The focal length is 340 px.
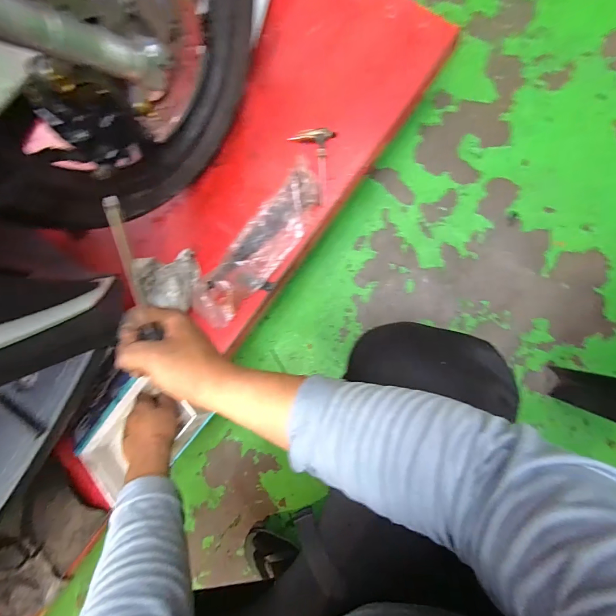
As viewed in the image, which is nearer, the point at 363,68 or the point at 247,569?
the point at 363,68

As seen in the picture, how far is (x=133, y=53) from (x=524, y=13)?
0.725m

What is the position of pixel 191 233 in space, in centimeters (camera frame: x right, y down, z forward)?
(-20.8, -13.3, 59.9)

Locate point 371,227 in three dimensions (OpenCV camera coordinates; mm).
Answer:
(129, -164, 683)

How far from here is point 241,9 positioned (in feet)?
1.550

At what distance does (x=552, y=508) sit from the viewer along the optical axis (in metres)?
0.186

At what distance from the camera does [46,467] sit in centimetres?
60.3

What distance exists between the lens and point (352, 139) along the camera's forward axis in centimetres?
55.8

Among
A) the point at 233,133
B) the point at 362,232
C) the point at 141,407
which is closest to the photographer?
the point at 141,407

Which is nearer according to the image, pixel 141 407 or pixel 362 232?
pixel 141 407

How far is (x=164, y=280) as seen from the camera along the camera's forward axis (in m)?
0.583

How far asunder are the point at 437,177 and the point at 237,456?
70.4cm

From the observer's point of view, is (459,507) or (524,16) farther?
(524,16)

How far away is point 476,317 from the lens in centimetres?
64.2

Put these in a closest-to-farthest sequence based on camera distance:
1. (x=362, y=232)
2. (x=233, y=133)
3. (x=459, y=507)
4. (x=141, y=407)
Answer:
(x=459, y=507), (x=141, y=407), (x=233, y=133), (x=362, y=232)

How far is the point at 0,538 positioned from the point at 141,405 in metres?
0.449

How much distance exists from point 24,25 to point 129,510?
47.1 centimetres

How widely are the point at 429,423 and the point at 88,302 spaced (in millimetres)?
361

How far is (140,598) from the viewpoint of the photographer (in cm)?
31.6

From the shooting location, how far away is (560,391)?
57.9 centimetres

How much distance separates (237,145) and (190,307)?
0.297 metres

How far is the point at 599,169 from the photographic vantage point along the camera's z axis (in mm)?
609

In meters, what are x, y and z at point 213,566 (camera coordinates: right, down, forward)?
(-0.210, 0.576, 0.746)
